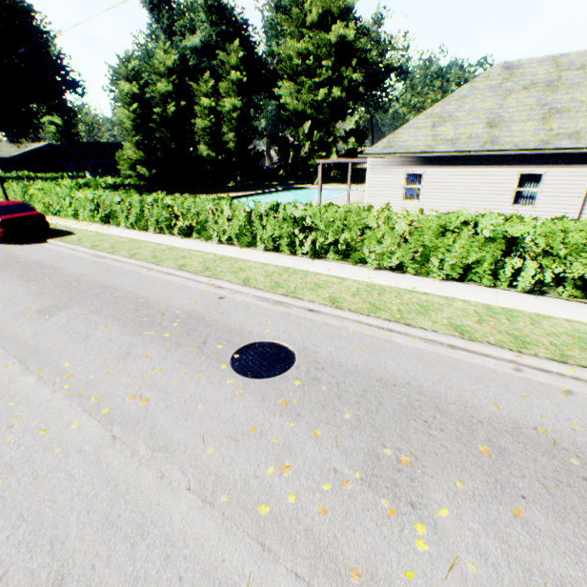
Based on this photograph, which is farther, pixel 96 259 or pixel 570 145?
pixel 570 145

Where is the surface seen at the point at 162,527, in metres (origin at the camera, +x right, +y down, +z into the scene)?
(-1.24, 2.21, 2.87)

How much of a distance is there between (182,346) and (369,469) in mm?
3864

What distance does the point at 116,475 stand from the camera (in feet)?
11.0

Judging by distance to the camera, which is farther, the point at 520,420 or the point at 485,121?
the point at 485,121

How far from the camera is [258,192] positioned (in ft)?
111

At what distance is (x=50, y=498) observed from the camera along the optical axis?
10.3ft

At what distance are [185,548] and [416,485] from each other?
2.33 meters

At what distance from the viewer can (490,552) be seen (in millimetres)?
2654

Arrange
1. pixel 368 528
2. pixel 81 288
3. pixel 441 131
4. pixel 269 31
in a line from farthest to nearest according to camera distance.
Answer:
pixel 269 31 > pixel 441 131 > pixel 81 288 > pixel 368 528

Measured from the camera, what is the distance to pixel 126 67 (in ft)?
91.0

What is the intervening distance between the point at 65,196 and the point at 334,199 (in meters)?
19.6

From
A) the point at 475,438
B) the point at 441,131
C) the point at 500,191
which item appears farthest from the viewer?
the point at 441,131

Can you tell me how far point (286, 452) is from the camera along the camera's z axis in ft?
11.8

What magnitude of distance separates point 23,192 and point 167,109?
17.3 meters

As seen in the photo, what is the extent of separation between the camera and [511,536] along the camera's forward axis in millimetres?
2766

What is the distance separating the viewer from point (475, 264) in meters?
7.74

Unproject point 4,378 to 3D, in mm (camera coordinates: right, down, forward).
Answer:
(-4684, 1384, 4917)

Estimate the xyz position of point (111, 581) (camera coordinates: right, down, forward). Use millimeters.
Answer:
(-1504, 2376, 2498)

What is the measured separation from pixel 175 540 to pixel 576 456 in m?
4.40

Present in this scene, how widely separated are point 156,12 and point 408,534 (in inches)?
2301

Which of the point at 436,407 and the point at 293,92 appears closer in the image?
the point at 436,407

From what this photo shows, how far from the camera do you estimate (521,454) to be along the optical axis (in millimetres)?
3537
